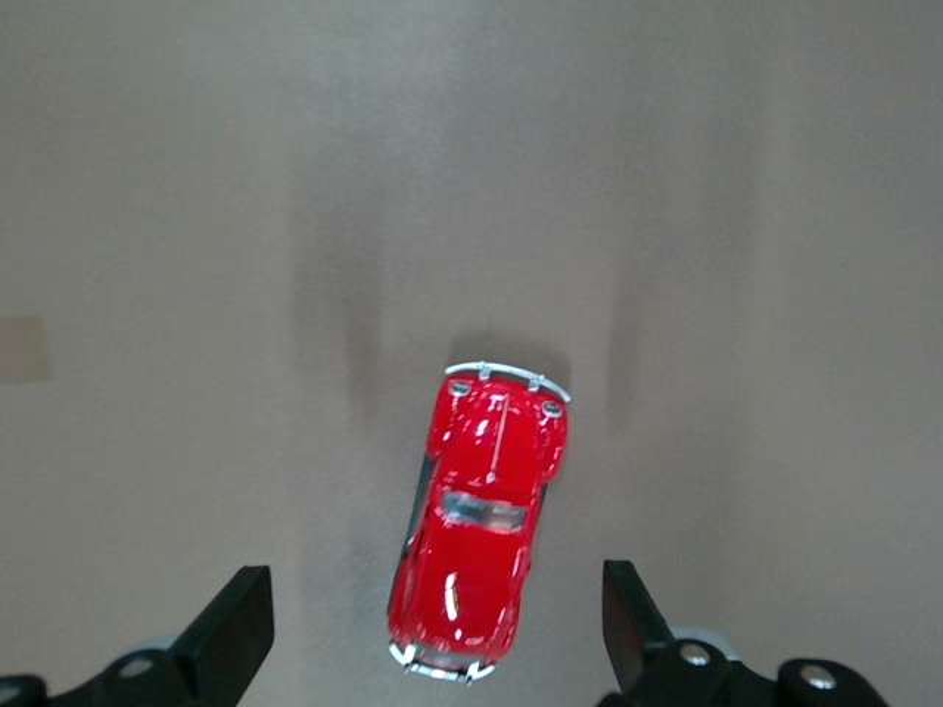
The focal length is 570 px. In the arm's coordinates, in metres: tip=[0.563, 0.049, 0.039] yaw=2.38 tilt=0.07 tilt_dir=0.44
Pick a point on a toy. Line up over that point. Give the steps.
Toy: pixel (495, 442)
Where the gripper would land: (443, 555)
Gap right in the picture ≈ 0.017 m
Gap up in the picture ≈ 0.034 m
Picture right, in the arm's axes = (cos(yaw), sin(yaw)) = (cos(2.38), sin(2.38)) = (-0.724, 0.690)
Picture up, in the arm's axes = (-sin(yaw), cos(yaw)) = (-0.690, -0.724)
Move = gap right × picture right + gap up × picture up = 0.017 × (-0.724, 0.690) + 0.034 × (-0.690, -0.724) = (-0.036, -0.013) m
Target = tip + move = (0.563, 0.049) + (-0.036, -0.013) = (0.527, 0.036) m
Length of the move = √((-0.036)² + (-0.013)²) = 0.038 m
Lined up to begin with (within 0.02 m)? 0.038 ≥ 0.02, so no
